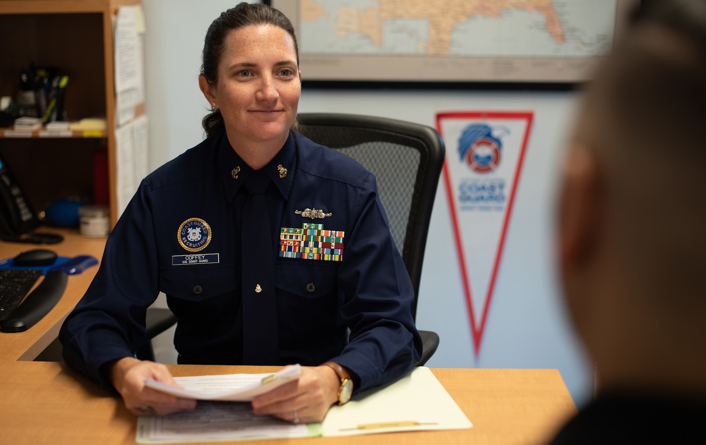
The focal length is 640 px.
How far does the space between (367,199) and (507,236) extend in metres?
1.21

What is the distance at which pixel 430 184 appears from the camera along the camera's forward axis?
1.62 m

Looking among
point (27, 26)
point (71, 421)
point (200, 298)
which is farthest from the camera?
point (27, 26)

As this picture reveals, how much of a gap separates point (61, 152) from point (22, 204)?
0.26 m

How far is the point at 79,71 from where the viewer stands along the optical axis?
7.56 feet

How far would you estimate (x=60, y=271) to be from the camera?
1783mm

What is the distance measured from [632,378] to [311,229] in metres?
1.04

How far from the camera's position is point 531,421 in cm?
104

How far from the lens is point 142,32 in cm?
226

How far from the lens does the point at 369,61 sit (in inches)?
91.1

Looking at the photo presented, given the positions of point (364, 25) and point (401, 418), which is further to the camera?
point (364, 25)

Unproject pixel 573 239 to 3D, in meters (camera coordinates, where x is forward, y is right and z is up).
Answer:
(0.38, 0.13, -0.01)

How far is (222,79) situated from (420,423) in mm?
832

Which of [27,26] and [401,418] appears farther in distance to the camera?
[27,26]

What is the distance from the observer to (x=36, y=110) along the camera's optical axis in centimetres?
219

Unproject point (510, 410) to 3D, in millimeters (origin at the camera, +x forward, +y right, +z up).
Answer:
(1075, 264, -316)

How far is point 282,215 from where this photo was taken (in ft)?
4.60

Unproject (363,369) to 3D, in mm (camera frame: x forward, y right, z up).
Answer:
(1105, 18, -253)

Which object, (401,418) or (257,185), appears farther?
(257,185)

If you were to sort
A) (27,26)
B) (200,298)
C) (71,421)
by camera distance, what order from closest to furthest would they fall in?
(71,421) < (200,298) < (27,26)

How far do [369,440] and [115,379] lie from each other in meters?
0.45

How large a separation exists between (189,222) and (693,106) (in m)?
1.16

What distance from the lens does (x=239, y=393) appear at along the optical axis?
3.17 feet
